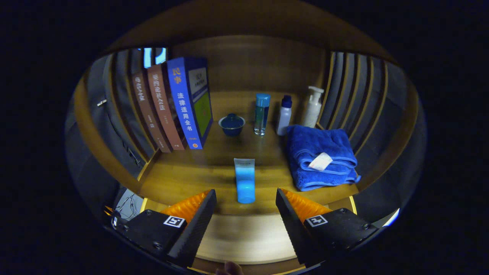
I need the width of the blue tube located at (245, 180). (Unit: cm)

Best guess: 4 centimetres.

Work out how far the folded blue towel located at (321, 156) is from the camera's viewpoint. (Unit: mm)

208 millimetres or so.

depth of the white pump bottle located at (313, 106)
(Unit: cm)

Somewhere near 31 centimetres.

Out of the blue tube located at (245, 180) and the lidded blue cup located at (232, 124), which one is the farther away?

the lidded blue cup

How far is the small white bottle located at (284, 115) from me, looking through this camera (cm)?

33 centimetres from the camera.

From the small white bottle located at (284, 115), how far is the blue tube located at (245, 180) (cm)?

Straight line: 23 centimetres.

